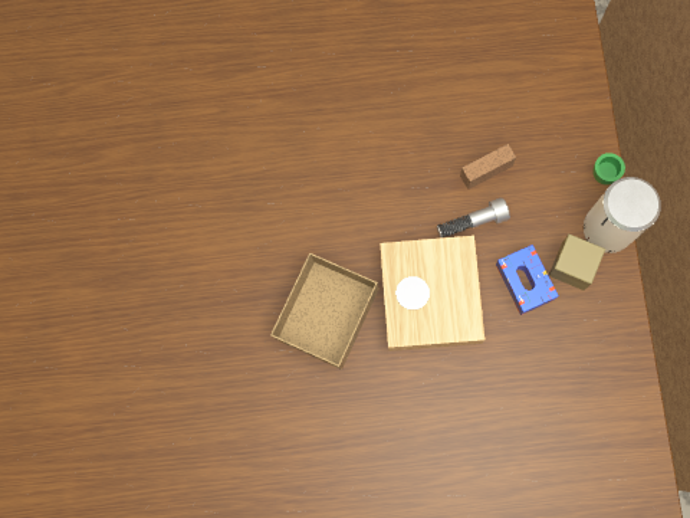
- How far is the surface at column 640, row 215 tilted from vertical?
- ~90°
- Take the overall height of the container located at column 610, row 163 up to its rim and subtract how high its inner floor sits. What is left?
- ~18 mm
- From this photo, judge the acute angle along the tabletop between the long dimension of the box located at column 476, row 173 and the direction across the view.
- ~27°
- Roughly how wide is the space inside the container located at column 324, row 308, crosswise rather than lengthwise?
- ~90 mm
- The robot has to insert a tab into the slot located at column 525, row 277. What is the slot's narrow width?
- ~16 mm
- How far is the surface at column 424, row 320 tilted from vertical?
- ~90°
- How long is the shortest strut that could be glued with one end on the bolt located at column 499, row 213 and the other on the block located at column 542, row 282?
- ~44 mm
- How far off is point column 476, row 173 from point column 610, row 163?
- ~183 mm
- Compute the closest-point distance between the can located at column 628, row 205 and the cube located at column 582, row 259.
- ~8 mm
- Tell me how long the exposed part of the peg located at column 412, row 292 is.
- ~7 mm
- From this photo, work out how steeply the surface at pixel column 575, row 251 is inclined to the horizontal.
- ~0°
